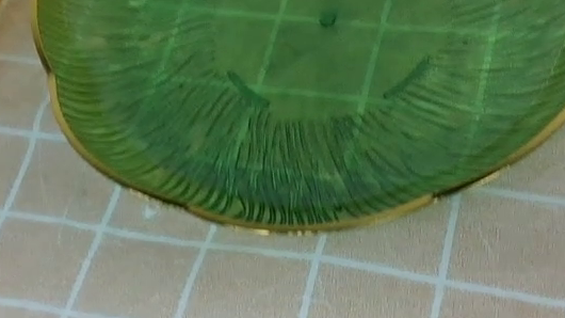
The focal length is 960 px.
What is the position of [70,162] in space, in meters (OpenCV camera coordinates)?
(-0.094, 0.002, 0.429)

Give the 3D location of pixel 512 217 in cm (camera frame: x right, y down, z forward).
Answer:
(8.7, 2.2, 36.8)

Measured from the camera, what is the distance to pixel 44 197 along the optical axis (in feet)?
1.390

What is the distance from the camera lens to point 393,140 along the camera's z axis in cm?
39.4

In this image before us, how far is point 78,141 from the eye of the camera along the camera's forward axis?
0.388m

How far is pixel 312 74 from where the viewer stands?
419 millimetres

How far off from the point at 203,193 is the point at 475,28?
0.136 meters

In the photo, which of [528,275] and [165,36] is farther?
[165,36]

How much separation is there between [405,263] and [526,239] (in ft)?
0.149

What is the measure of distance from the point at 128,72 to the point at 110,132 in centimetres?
4.0

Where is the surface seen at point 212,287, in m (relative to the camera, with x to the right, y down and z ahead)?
(-0.028, 0.051, 0.380)

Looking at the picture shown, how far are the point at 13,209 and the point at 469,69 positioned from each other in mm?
206

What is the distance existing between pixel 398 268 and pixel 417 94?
3.07 inches

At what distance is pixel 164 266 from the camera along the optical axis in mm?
391

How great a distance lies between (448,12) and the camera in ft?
1.377

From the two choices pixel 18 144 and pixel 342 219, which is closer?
pixel 342 219

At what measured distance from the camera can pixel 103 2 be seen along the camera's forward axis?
0.444 metres

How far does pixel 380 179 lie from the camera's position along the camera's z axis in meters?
0.384

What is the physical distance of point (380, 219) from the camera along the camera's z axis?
0.345 m

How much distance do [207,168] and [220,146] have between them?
0.013m
